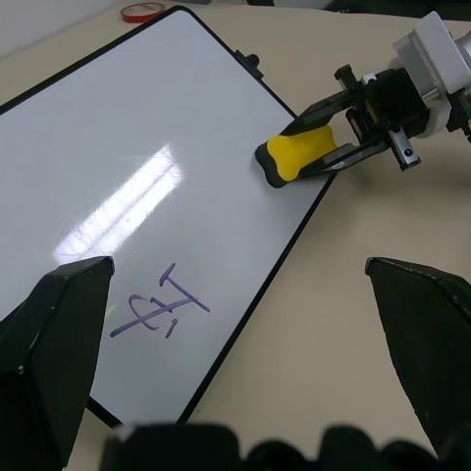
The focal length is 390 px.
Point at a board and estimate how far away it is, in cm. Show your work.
Location: (122, 159)
Opposite edges: (9, 102), (255, 303)
Apparent size = √((255 - 9)² + (303 - 102)²) = 318 px
Actual size ≈ 20.6 cm
Distance = focal length · actual size / apparent size = 390 · 20.6 / 318 = 25.3 cm
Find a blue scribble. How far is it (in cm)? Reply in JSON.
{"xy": [163, 308], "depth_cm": 23.7}
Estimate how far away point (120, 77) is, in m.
0.286
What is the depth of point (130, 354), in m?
0.218
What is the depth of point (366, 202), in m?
0.347
